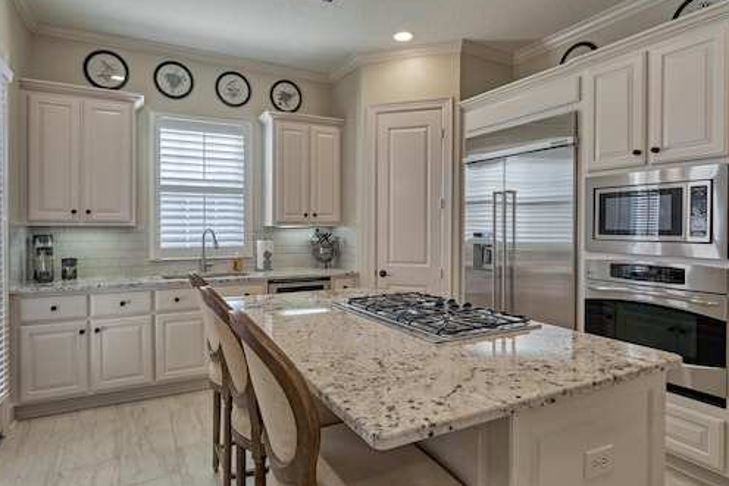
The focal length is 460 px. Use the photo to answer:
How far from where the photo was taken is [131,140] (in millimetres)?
3678

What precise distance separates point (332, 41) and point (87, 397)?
345 centimetres

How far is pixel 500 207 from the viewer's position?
352 centimetres

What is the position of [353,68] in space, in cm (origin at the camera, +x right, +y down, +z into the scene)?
(-11, -169, 438)

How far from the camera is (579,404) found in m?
1.26

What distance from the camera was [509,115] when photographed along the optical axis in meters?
3.50

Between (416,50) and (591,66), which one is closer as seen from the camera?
(591,66)

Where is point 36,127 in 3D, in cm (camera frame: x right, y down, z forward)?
(-240, -85, 329)

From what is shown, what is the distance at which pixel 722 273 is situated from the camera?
2319mm

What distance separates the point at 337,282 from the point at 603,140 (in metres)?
2.40

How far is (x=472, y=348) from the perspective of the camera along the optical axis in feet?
5.04

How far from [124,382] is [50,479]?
3.38 feet

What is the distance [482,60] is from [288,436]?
153 inches

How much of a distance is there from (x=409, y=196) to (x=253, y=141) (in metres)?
1.63

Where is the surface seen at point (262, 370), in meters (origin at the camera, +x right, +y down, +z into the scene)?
(-0.25, 0.31, 1.14)

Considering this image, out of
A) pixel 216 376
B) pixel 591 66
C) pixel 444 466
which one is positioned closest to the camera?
pixel 444 466

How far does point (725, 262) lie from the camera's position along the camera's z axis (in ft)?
7.57

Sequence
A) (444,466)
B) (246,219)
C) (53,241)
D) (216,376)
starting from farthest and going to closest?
(246,219) > (53,241) > (216,376) > (444,466)

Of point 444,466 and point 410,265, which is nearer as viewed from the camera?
point 444,466

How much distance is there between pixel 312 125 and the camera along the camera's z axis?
14.5ft

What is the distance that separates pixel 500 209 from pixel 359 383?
8.58 ft

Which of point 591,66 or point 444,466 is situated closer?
point 444,466

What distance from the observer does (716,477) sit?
2.43 meters
